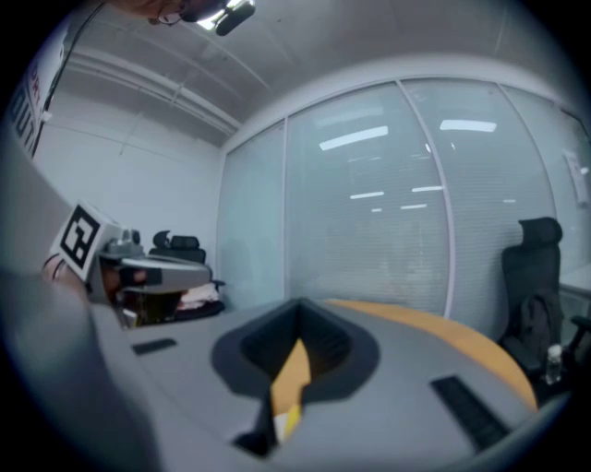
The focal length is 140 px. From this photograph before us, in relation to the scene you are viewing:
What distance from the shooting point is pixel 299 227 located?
1033 mm

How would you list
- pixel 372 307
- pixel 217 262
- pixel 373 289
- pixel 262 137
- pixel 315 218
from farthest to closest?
1. pixel 217 262
2. pixel 262 137
3. pixel 315 218
4. pixel 373 289
5. pixel 372 307

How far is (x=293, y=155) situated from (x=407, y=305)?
1368 mm

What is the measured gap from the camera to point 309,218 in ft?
3.259

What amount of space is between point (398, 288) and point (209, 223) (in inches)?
85.53

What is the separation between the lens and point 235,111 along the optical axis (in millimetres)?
1849

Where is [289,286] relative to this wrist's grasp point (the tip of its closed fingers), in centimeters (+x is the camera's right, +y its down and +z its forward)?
(-5.2, 37.2, 94.4)

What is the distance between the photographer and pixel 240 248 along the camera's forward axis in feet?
4.624

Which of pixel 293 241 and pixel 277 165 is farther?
pixel 277 165

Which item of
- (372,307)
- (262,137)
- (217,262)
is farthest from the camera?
(217,262)

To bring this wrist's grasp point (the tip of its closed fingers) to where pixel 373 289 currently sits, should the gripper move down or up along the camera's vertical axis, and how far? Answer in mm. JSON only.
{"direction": "down", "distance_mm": 289}

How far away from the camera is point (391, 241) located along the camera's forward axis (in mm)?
701

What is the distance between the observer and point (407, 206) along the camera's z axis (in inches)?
25.99

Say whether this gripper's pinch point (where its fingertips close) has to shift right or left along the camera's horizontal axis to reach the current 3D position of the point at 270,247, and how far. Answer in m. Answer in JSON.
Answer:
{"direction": "left", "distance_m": 0.226}

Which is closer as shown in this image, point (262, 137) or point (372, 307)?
point (372, 307)

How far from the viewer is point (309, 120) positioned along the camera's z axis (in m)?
1.059

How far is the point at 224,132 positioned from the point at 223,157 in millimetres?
401

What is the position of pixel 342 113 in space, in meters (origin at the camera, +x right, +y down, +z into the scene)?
(0.365, -0.964, 0.898)

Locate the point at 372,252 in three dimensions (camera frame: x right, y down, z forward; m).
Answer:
(0.442, 0.116, 0.753)

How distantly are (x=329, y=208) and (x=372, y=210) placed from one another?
281mm

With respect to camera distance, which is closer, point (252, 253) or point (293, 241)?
point (293, 241)

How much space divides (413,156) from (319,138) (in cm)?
70.5

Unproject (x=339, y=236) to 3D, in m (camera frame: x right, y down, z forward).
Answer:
(0.271, 0.027, 0.869)

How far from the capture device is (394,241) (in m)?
0.690

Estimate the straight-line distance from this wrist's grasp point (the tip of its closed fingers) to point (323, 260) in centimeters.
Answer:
84.2

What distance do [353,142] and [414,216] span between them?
64.0 centimetres

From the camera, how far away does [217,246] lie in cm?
169.2
